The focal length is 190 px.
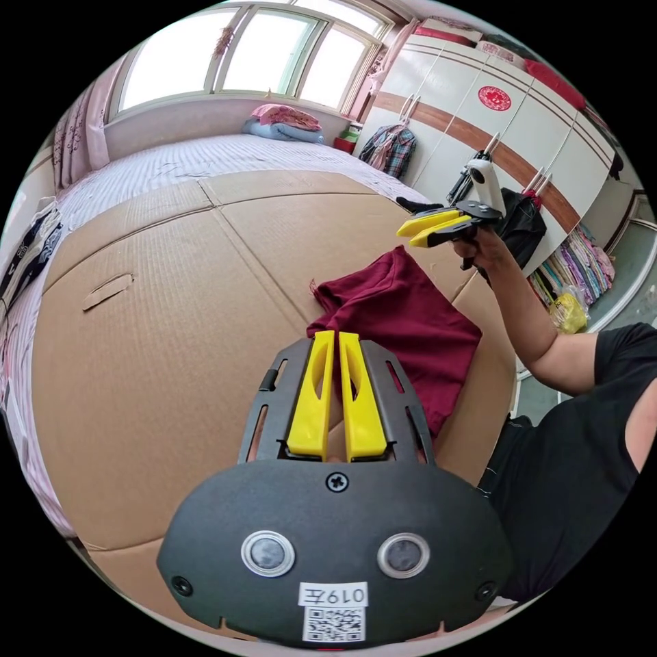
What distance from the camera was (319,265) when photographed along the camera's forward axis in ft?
1.238

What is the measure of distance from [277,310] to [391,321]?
7.28 inches

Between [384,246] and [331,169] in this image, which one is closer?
[384,246]

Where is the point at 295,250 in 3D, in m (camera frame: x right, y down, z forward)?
(-0.077, -0.177, 0.385)

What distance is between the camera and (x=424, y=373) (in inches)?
11.23

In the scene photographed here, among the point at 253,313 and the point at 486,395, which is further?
the point at 486,395

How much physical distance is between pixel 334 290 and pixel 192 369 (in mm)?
235

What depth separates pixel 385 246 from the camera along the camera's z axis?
0.502 meters

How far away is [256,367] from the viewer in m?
0.238

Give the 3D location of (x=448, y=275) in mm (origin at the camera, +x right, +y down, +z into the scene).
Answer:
(377, -188, 543)

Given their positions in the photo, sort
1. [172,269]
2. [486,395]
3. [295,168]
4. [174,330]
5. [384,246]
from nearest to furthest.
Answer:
[174,330] → [172,269] → [486,395] → [384,246] → [295,168]

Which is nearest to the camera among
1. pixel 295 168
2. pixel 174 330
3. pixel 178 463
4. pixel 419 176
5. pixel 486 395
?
pixel 178 463

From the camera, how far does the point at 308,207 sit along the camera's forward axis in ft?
1.691

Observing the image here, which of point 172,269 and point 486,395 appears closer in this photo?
point 172,269

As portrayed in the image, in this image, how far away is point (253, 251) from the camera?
34.8 cm

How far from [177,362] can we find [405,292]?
39.3 cm

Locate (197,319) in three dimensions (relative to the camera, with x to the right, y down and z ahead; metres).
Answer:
(-0.198, -0.020, 0.244)

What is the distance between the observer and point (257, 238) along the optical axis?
0.375 m

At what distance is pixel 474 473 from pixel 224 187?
3.346ft

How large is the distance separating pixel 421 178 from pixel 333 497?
115.02 inches

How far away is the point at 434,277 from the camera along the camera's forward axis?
501 millimetres

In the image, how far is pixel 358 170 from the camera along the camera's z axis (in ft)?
3.836

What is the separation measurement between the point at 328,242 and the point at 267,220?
170mm
